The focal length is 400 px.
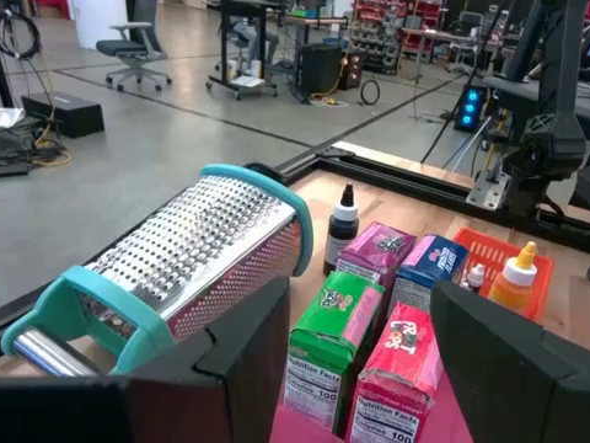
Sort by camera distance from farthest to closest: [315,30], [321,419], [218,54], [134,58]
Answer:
[218,54]
[315,30]
[134,58]
[321,419]

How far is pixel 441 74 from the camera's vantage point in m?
5.94

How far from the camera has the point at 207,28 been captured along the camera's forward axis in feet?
20.30

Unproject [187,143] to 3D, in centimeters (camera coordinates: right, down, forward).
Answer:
(-83.5, -61.0, 319.1)

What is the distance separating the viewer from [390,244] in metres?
0.32

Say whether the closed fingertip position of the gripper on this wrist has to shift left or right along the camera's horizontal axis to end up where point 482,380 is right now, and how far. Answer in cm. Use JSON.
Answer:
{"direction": "right", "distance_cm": 1.9}

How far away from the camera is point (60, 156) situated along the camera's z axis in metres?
2.78

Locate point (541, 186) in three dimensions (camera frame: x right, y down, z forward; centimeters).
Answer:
(38.0, -5.4, 58.4)

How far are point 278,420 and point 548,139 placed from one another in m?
0.51

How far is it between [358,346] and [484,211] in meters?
0.49

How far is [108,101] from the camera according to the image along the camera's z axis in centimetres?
395.5

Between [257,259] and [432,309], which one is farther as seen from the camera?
[257,259]

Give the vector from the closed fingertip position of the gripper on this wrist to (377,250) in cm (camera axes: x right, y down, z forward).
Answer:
(4.7, 0.2, 20.0)

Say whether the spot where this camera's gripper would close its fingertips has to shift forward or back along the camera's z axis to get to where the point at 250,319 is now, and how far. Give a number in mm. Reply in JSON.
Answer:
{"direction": "back", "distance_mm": 28}

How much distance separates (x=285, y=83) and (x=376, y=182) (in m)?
4.66

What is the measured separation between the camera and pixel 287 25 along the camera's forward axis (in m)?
5.00

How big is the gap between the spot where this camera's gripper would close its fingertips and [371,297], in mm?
160

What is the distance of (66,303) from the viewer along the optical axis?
0.35 m

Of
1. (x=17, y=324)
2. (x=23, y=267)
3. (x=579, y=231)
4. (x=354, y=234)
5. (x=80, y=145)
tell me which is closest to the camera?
(x=17, y=324)

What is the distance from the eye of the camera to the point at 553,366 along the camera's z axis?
0.06 m

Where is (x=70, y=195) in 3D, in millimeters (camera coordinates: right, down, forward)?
(-1282, -151, 2376)

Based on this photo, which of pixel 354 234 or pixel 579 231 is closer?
pixel 354 234

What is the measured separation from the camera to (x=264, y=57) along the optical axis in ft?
15.57

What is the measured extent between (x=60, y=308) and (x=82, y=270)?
5.1 centimetres

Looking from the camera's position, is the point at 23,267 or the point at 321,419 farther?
the point at 23,267

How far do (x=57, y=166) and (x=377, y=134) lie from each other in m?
2.60

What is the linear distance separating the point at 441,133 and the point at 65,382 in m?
3.92
